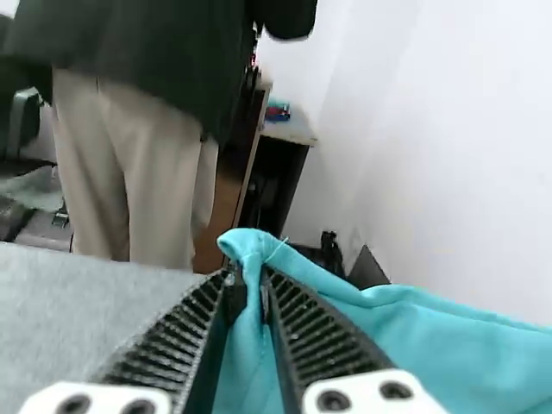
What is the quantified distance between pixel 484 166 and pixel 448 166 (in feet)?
0.310

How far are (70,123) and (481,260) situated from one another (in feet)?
2.922

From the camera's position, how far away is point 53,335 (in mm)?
515

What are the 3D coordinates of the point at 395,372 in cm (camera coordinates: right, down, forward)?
(2.5, 3.3, 7.7)

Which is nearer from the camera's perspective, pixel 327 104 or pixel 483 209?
pixel 483 209

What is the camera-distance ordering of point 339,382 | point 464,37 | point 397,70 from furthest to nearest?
1. point 397,70
2. point 464,37
3. point 339,382

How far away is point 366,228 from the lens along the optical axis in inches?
48.98

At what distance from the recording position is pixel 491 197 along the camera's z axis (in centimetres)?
84.8

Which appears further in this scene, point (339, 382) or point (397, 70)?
point (397, 70)

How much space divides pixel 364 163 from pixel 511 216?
0.513 metres

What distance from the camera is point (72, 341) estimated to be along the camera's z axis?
510 mm

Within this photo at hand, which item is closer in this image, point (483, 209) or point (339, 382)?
point (339, 382)

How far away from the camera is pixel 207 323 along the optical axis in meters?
0.097

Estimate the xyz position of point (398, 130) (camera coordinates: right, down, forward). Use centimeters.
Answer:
(37.6, -20.1, 111.1)

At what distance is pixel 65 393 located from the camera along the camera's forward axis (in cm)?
7.1

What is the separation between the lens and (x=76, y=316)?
547 millimetres

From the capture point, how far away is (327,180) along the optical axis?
142.1 cm

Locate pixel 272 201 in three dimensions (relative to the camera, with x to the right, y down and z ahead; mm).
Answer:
(23, -2, 1446)

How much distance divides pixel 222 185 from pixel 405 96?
56.3 centimetres

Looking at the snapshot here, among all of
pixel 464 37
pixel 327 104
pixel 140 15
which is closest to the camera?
pixel 140 15

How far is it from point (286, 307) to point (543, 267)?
833 mm

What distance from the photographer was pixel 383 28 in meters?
1.168

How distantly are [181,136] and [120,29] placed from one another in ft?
0.648
